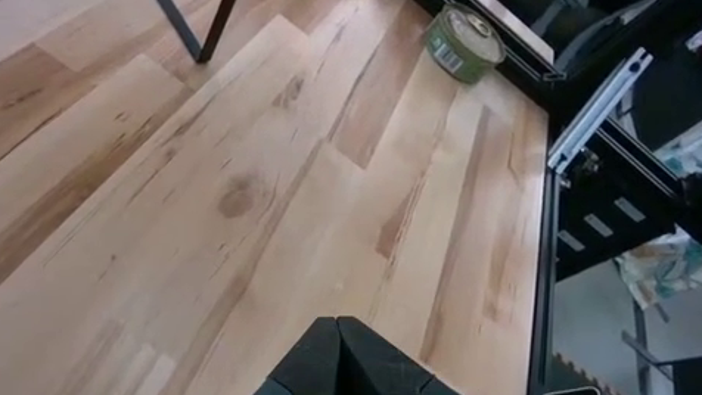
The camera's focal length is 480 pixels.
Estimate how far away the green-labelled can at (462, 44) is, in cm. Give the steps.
Physical size ≈ 8.2 cm
Endpoints: (435, 16), (488, 70)
Size in pixels = √((488 − 435)² + (70 − 16)²) = 76 px
Distance from the camera = focal length × physical size / size in pixels = 480 × 8.2 / 76 = 51.8 cm
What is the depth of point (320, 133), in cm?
36.9
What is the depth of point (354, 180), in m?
0.363
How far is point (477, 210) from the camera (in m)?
0.423
